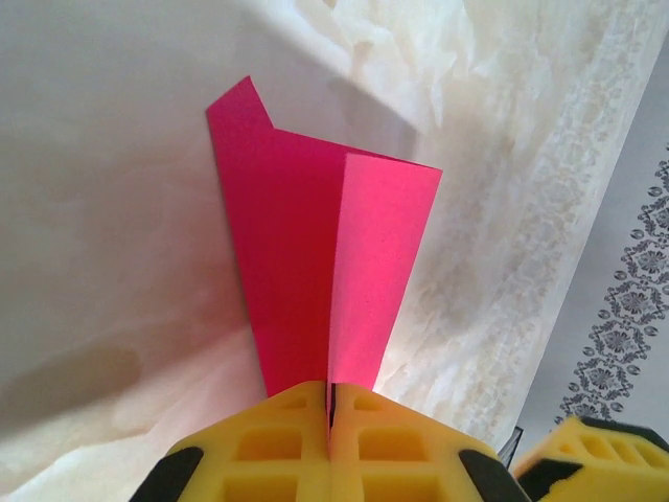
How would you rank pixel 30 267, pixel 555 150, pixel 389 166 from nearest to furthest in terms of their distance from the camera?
pixel 30 267 → pixel 389 166 → pixel 555 150

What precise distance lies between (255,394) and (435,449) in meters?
0.073

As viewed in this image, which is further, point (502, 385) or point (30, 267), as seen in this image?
point (502, 385)

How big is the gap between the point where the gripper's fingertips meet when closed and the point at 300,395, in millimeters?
14

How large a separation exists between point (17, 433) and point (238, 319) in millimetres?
50

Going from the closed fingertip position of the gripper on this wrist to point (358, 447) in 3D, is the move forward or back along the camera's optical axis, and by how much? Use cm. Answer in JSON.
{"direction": "back", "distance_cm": 2.8}

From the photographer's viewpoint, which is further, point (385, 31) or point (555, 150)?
point (555, 150)

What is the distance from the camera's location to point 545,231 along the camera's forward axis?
13.15 inches

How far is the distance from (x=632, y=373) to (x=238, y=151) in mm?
671

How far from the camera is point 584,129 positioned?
0.326m

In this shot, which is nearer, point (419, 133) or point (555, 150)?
point (419, 133)

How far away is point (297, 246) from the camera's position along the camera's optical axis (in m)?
0.106

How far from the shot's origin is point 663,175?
53.5cm

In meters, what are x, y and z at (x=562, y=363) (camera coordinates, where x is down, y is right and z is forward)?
(0.164, 0.354, 0.613)

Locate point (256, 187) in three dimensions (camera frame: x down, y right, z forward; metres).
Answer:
(-0.015, -0.016, 0.093)

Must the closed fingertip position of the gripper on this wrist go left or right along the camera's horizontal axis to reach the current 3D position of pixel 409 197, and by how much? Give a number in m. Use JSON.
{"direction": "right", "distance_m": 0.028}

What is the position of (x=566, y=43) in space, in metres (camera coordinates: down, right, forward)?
(-0.118, 0.133, 0.226)

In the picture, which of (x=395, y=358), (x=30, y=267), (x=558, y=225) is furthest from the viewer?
(x=558, y=225)

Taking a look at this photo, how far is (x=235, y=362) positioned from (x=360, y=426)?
0.052m

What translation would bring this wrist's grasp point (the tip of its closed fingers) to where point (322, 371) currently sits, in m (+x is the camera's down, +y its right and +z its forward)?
(0.000, -0.002, 0.028)

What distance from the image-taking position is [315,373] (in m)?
0.122

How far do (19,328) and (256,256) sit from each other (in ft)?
0.160

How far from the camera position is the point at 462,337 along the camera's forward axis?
0.851 feet

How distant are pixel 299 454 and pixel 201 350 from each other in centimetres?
4.3

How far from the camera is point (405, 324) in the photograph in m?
0.188

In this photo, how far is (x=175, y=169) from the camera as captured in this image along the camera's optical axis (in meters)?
0.082

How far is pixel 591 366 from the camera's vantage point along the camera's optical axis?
59.0 cm
